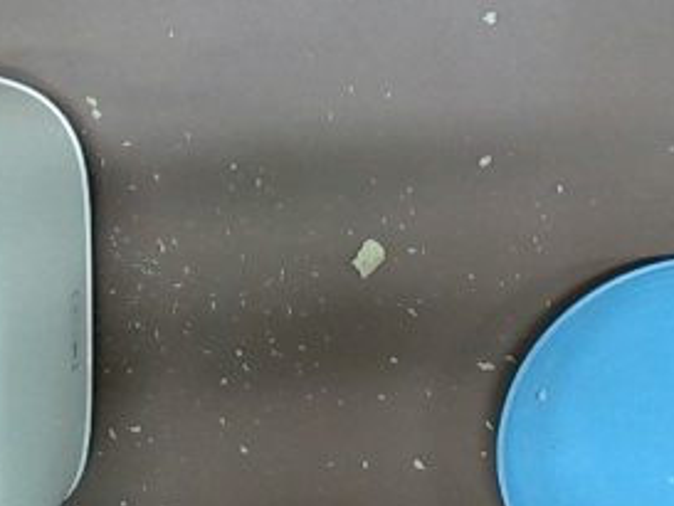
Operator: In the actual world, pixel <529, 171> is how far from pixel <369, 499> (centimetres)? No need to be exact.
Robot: 19 cm.
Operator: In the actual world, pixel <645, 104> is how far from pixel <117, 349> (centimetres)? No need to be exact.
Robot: 29 cm.
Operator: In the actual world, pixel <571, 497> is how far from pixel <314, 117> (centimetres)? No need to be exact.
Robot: 24 cm.
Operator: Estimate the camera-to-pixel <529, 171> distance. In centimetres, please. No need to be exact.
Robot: 48 cm.
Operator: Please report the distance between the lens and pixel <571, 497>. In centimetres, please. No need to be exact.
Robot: 51 cm.
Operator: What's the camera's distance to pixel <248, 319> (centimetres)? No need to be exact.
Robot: 50 cm.
